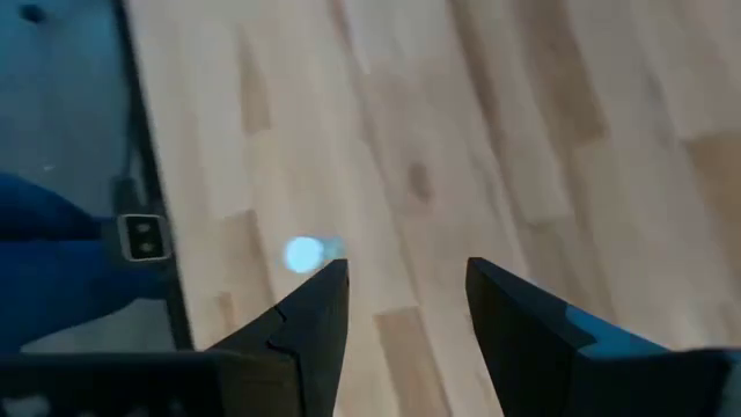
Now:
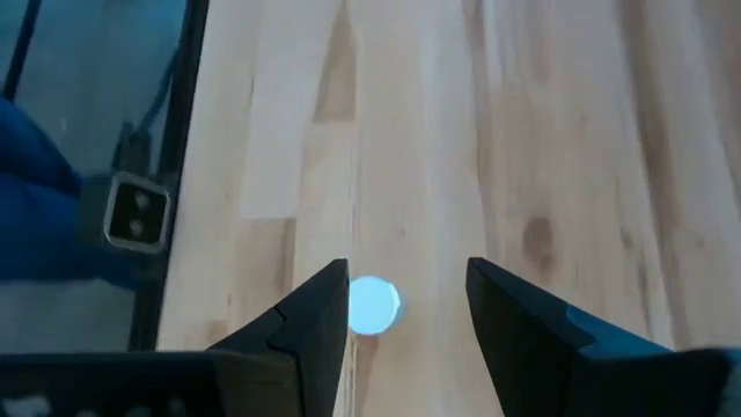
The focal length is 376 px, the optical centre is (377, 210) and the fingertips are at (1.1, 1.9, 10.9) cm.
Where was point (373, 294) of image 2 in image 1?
[304, 250]
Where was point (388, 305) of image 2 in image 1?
[314, 252]
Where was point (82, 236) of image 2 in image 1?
[112, 261]
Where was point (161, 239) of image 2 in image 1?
[165, 250]
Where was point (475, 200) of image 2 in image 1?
[370, 163]
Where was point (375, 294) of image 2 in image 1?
[305, 249]
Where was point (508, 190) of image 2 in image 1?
[391, 149]
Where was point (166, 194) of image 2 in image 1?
[157, 216]
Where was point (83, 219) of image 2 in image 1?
[109, 252]
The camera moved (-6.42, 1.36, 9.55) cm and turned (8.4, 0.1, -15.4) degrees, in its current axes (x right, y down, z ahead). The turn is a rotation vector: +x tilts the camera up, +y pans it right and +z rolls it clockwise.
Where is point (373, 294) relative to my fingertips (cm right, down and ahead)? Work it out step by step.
In image 1: (304, 250)
Lens distortion: small
Corrected for the turn = (304, 250) rotated by (-8.4, -0.1, 15.4) degrees = (286, 285)
Disparity in x = 286 - 373 = -87 px
Pixels from centre = 286 - 377 = -91 px
Depth = (focal length × move right - pixels from centre × move ahead) / disparity = (376 × (-6.42) - (-91) × 9.55) / (-87) = (-2413.92 - (-869.05)) / (-87) = -1544.87 / (-87) = 17.8 cm
Right of the camera = (x - centre x) × depth / focal length = (373 - 377) × 17.8 / 376 = -0.2 cm
Down from the camera = (y - centre y) × depth / focal length = (294 - 210) × 17.8 / 376 = 4.0 cm
Offset = (right, down, depth) - fingertips = (-0.2, 4.0, 17.8) - (1.1, 1.9, 10.9) = (-1.3, 2.1, 6.9) cm
If I closed now, would that point be between the fingertips? no
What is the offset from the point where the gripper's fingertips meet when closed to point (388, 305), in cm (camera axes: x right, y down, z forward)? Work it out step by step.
In image 1: (314, 252)
Lens distortion: small
Corrected for the turn = (314, 252) rotated by (-8.4, -0.1, 15.4) degrees = (295, 289)
Disparity in x = 295 - 388 = -93 px
Pixels from centre = 295 - 377 = -82 px
Depth = (focal length × move right - pixels from centre × move ahead) / disparity = (376 × (-6.42) - (-82) × 9.55) / (-93) = (-2413.92 - (-783.1)) / (-93) = -1630.82 / (-93) = 17.5 cm
Right of the camera = (x - centre x) × depth / focal length = (388 - 377) × 17.5 / 376 = 0.5 cm
Down from the camera = (y - centre y) × depth / focal length = (305 - 210) × 17.5 / 376 = 4.4 cm
Offset = (right, down, depth) - fingertips = (0.5, 4.4, 17.5) - (1.1, 1.9, 10.9) = (-0.6, 2.5, 6.6) cm
If I closed now, would that point be between the fingertips? no
